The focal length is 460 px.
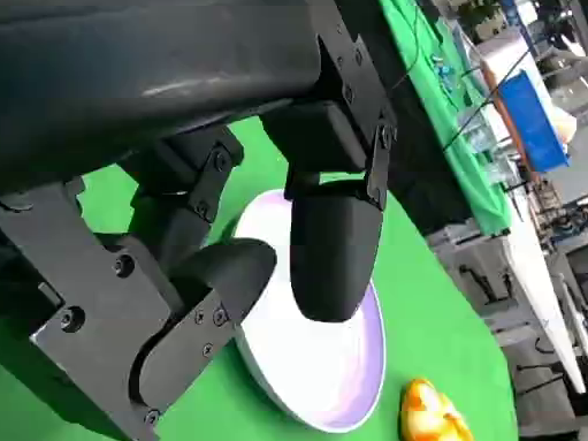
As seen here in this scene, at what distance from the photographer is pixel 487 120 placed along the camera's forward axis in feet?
3.078

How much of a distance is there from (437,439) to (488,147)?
0.738 meters

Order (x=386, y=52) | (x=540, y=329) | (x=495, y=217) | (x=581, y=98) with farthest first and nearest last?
(x=581, y=98) > (x=540, y=329) > (x=495, y=217) > (x=386, y=52)

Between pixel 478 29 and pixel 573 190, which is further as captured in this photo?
pixel 478 29

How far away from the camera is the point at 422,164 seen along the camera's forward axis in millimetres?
983

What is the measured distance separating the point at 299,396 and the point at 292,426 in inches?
0.83

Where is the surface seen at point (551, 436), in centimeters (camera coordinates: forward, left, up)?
(237.9, -140.7, -119.1)

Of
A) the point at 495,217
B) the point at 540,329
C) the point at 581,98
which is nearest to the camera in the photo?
the point at 495,217

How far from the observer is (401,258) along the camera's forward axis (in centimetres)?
61.7

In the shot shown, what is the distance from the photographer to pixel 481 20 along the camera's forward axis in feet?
14.984

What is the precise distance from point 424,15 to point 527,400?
2849mm

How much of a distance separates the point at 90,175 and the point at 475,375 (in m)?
0.627

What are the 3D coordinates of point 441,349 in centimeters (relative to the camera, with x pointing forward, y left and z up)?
(60.5, -20.0, -17.6)

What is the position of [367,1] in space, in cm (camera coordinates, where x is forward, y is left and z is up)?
(80.8, -13.4, 40.1)

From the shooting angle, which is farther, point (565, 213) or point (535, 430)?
point (565, 213)

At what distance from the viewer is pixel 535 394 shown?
2.958 metres

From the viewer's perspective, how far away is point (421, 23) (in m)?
0.985

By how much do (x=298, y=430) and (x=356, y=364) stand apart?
0.323 ft

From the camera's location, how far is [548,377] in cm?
296.4

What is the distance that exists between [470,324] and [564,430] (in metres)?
2.172

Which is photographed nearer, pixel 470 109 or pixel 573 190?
pixel 470 109

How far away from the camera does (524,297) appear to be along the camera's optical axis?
46.45 inches

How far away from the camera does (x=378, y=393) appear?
381mm
